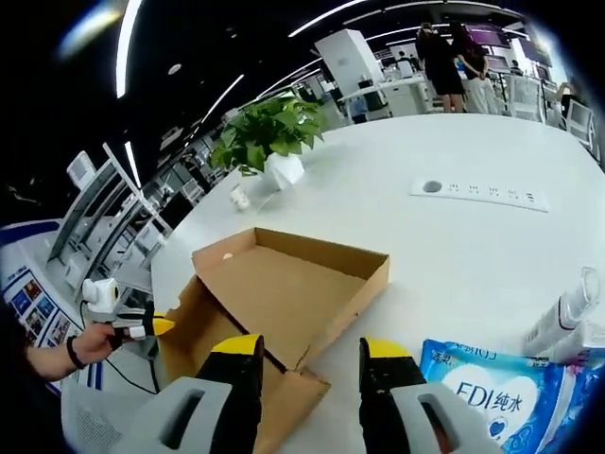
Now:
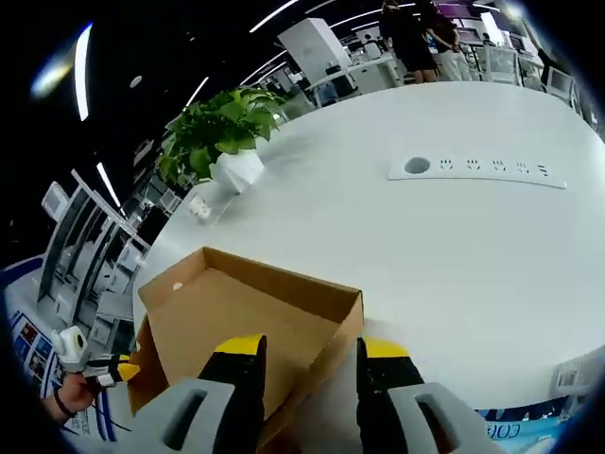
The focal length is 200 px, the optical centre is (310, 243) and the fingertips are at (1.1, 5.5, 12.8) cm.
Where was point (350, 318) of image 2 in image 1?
[377, 275]
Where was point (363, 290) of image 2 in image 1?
[390, 255]
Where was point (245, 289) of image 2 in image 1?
[290, 260]
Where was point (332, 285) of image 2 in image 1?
[365, 250]
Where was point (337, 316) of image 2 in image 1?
[366, 274]
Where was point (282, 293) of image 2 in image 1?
[322, 260]
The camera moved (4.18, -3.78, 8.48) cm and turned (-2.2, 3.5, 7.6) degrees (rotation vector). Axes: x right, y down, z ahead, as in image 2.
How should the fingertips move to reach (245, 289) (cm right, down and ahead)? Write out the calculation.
In image 1: (290, 260)
Lens distortion: too large to triangulate
Depth by eye: about 24.1 cm
Right of the camera: about -8.3 cm
Down from the camera: about 5.9 cm
Offset = (right, down, depth) - fingertips = (-8.3, 5.9, 24.1) - (1.1, 5.5, 12.8) = (-9.4, 0.4, 11.3) cm
Between the fingers? no
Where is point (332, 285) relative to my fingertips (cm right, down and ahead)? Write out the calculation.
In image 1: (365, 250)
Lens distortion: small
Corrected for the turn = (365, 250) rotated by (2.2, -3.5, -7.6) degrees = (352, 236)
Shift in y = 236 - 285 = -49 px
Pixels from centre = 236 - 243 = -7 px
Depth = (focal length * move down - pixels from centre * move ahead) / shift = (200 * (-3.78) - (-7) * 8.48) / (-49) = (-756 - (-59.36)) / (-49) = -696.64 / (-49) = 14.2 cm
Right of the camera = (x - centre x) * depth / focal length = (332 - 310) * 14.2 / 200 = 1.6 cm
Down from the camera = (y - centre y) * depth / focal length = (285 - 243) * 14.2 / 200 = 3.0 cm
Offset = (right, down, depth) - fingertips = (1.6, 3.0, 14.2) - (1.1, 5.5, 12.8) = (0.5, -2.5, 1.4) cm
Between the fingers? no
